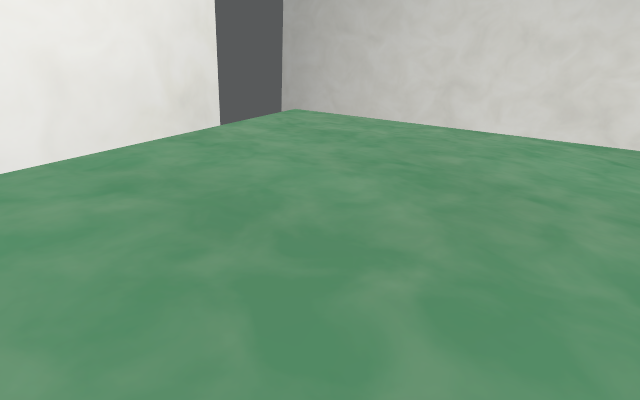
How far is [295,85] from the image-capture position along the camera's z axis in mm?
5421

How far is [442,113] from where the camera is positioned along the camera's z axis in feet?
15.45

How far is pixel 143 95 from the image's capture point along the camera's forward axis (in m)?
2.04

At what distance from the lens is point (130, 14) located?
1875mm

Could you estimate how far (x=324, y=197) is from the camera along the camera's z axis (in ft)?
0.81

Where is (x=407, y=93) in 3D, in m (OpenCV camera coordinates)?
(1.158, -1.410, 4.806)

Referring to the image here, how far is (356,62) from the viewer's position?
4.95 meters

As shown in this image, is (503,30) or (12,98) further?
(503,30)

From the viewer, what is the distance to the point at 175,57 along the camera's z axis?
7.200 ft

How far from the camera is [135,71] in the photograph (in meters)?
1.97

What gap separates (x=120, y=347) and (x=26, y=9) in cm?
193.2

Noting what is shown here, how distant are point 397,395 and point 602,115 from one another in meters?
5.12

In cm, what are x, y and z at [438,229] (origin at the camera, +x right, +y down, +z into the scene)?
(6.8, 1.7, 21.0)

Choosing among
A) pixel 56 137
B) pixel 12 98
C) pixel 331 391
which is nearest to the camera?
pixel 331 391

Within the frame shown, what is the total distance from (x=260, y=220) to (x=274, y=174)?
8.5cm

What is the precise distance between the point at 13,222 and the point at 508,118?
499.3cm

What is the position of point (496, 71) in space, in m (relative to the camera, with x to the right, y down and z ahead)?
(2.097, -1.527, 4.315)

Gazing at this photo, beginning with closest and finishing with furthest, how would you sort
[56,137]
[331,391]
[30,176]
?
[331,391] < [30,176] < [56,137]

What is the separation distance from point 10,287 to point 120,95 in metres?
2.09

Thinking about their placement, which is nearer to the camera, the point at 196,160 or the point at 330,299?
the point at 330,299

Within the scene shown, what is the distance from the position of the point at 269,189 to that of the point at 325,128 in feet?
0.80

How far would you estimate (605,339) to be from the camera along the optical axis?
0.431 ft

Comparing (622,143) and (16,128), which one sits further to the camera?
(622,143)
